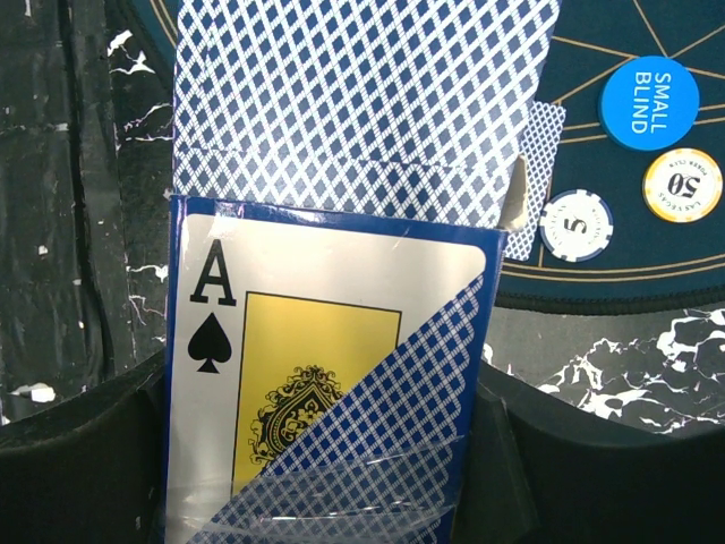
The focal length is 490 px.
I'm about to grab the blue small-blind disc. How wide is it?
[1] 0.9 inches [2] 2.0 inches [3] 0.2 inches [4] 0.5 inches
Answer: [2]
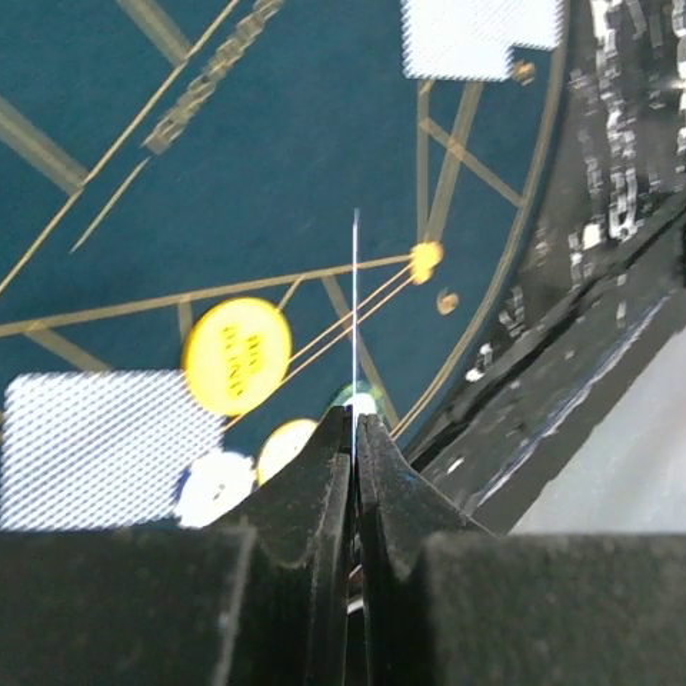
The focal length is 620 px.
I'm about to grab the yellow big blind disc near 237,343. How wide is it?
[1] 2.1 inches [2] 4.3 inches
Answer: [1]
